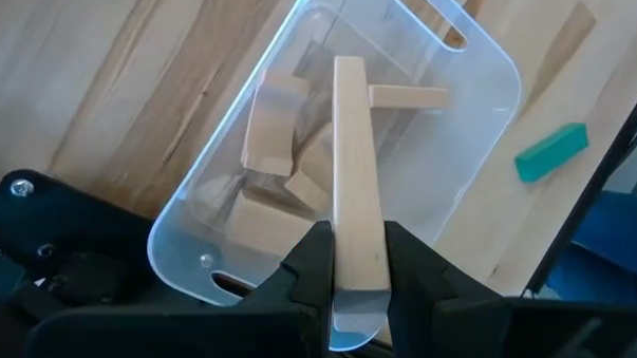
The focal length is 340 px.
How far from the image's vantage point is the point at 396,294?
0.252 ft

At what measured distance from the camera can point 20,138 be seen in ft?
0.660

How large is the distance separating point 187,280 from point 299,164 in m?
0.096

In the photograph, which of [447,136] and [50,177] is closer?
[50,177]

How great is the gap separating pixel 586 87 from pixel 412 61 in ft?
0.633

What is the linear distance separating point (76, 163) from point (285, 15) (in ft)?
0.533

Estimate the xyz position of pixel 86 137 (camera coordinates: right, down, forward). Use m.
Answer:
(-0.142, -0.025, 0.210)

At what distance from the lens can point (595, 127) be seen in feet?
1.093

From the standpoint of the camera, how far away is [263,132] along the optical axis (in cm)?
21.8

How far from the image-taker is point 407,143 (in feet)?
0.904

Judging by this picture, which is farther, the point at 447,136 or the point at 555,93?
the point at 555,93

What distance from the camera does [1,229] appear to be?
18.3cm

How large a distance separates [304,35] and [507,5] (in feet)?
0.578

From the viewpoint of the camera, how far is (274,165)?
213 mm

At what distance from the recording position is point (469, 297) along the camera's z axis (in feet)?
0.203

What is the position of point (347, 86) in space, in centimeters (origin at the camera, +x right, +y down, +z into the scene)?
(1.2, -4.0, 14.7)

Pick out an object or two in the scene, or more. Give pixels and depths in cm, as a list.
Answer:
- long plain-wood bar [354, 177]: 11.0 cm
